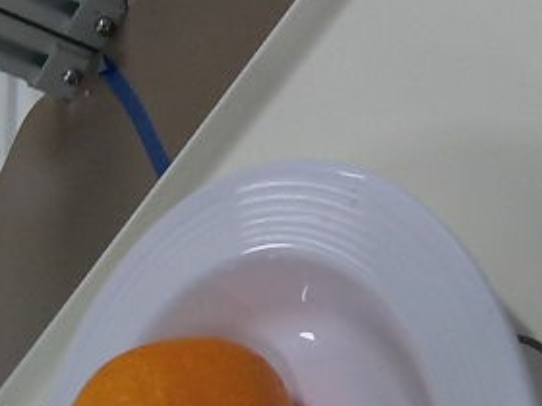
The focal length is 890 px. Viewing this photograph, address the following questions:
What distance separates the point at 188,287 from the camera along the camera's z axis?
0.314 metres

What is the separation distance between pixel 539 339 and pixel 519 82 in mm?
79

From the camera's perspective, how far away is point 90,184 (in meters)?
0.447

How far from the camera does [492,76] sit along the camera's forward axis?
0.279 metres

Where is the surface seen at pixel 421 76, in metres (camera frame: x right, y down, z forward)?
(0.050, -0.042, 0.300)

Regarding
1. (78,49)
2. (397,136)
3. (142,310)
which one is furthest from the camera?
(78,49)

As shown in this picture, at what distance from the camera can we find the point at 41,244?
1.540 feet

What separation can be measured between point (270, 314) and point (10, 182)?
0.262m

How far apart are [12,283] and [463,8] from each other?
0.971ft

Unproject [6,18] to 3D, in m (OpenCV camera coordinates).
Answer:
(-0.126, -0.088, 0.436)

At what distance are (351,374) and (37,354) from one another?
0.202 m

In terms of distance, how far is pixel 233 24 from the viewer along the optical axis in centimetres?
39.2

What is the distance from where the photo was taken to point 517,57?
0.899ft

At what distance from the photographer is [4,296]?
0.487 metres

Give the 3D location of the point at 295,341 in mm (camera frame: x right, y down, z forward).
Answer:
(8, 47, 297)

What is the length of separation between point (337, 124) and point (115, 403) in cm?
13.3

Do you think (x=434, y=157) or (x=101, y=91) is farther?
(x=101, y=91)

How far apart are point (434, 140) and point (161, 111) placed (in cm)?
16.5

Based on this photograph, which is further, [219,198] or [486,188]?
[219,198]

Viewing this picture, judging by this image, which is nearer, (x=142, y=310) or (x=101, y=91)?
(x=142, y=310)

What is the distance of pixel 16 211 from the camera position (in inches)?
19.71

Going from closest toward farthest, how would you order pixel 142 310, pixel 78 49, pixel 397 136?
pixel 397 136, pixel 142 310, pixel 78 49

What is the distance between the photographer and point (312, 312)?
29.0 centimetres
